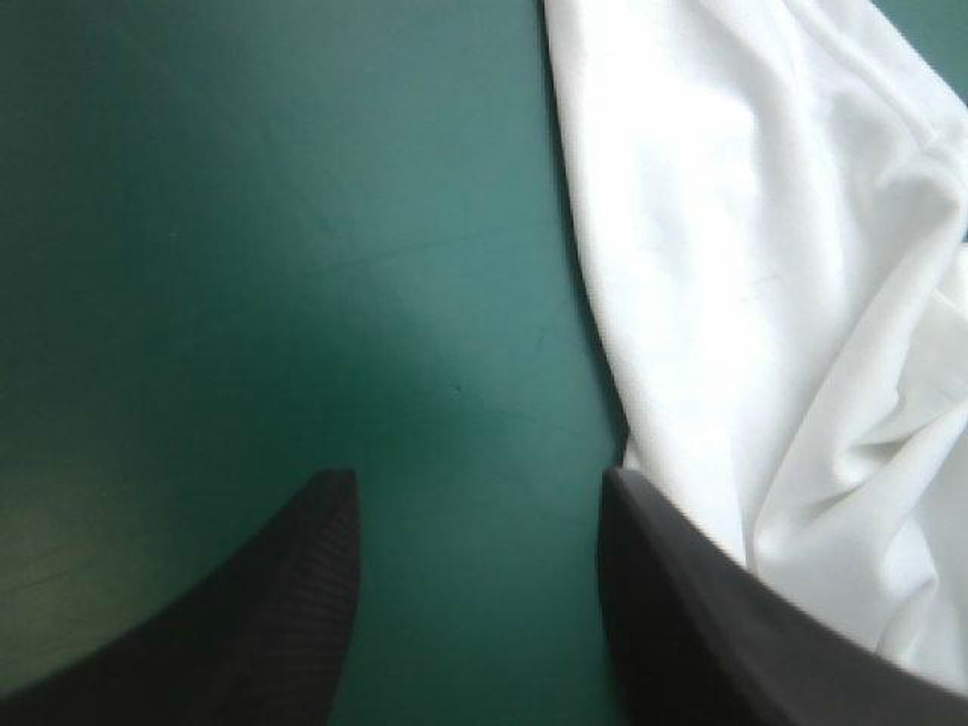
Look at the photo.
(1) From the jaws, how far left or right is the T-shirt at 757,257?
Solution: 9.5 cm to the right.
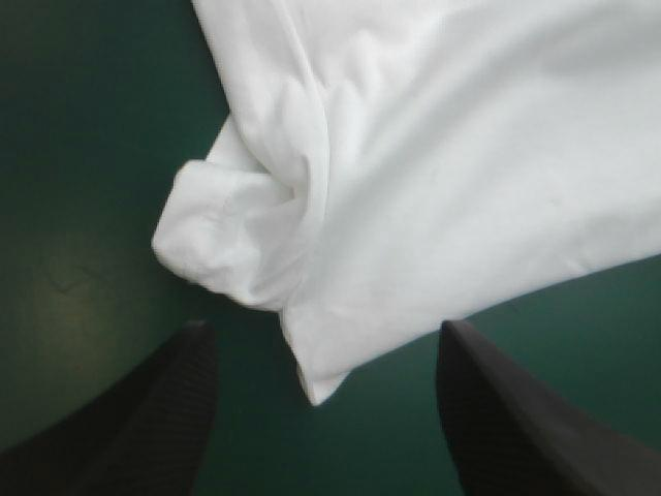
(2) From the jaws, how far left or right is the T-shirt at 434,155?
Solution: 5.3 cm to the right.
